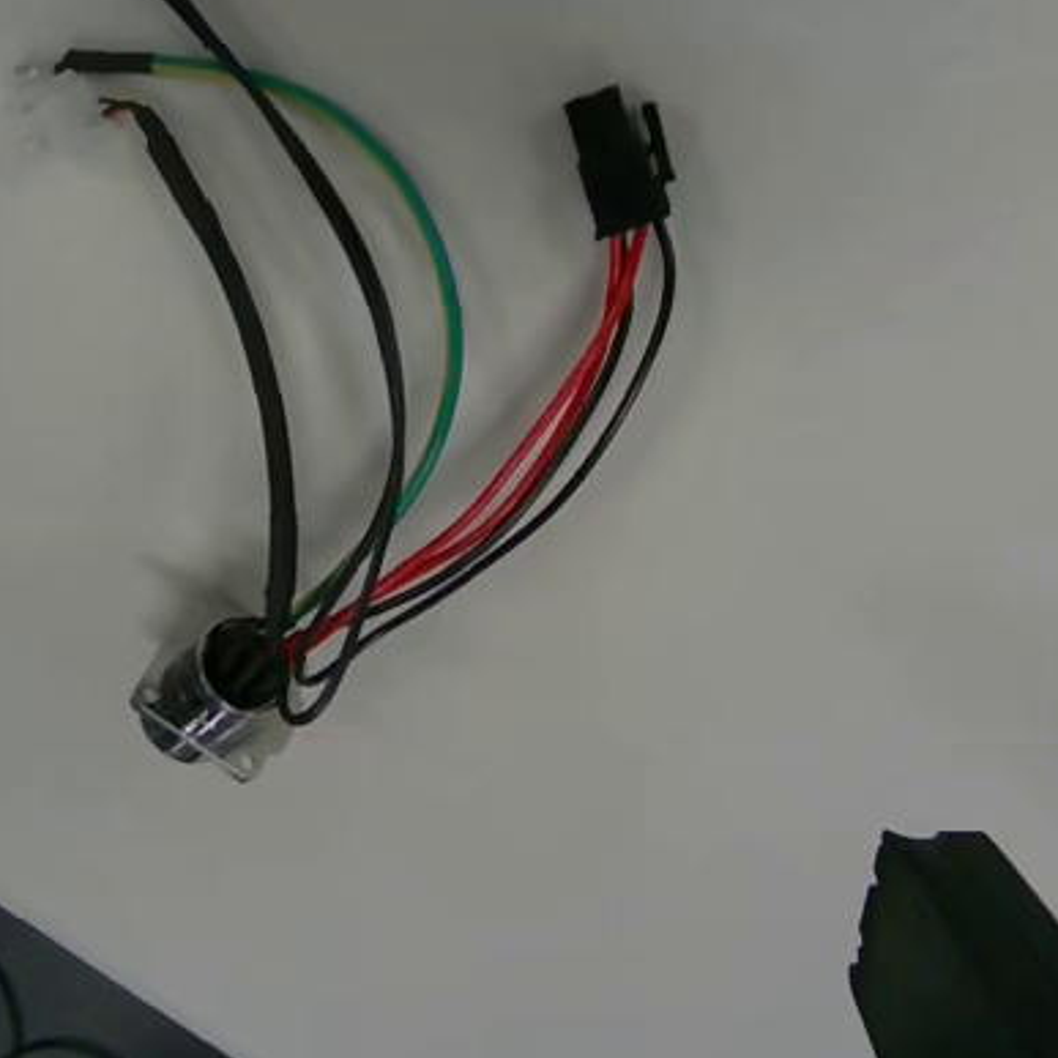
Distance of the small black plug from the lens? No need to be exact.
183 mm.
Distance of the round metal socket from the lens? No need to be exact.
220 mm.
I'm about to grab the small black plug. How wide is it? No need to be exact.
16 mm.
What would the small black plug measure tip to tip? No need to be exact.
24 mm.
